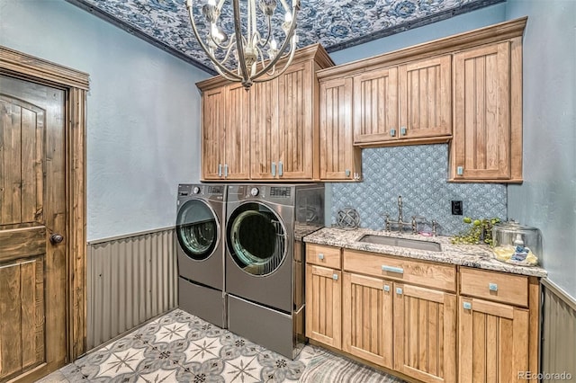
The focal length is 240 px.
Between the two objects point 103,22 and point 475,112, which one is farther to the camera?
point 103,22

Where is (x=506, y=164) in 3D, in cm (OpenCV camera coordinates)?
(148, -19, 166)

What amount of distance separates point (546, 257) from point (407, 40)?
6.68 ft

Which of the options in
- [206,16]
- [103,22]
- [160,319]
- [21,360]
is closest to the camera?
[206,16]

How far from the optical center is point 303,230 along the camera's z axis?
6.81ft

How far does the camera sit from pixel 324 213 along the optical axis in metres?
2.59

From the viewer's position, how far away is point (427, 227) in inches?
85.4

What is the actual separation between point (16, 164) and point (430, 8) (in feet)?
11.0

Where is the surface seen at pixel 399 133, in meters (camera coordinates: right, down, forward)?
(0.90, -0.47, 1.99)

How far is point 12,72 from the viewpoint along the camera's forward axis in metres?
1.61

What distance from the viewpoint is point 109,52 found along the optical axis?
211cm

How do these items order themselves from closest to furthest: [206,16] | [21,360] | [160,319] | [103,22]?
[206,16] → [21,360] → [103,22] → [160,319]

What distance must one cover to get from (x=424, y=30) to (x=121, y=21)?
269 centimetres

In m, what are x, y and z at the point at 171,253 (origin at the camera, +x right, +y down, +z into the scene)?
(-1.27, 0.68, 2.66)

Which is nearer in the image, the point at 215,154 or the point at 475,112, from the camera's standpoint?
the point at 475,112

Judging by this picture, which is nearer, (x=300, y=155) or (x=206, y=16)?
(x=206, y=16)

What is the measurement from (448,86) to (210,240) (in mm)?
2428

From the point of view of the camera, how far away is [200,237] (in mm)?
2551

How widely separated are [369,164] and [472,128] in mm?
850

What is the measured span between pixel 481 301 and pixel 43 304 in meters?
2.99

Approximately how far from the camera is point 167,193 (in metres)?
2.60

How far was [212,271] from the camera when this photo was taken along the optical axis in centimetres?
238

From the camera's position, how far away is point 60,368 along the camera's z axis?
6.12 feet
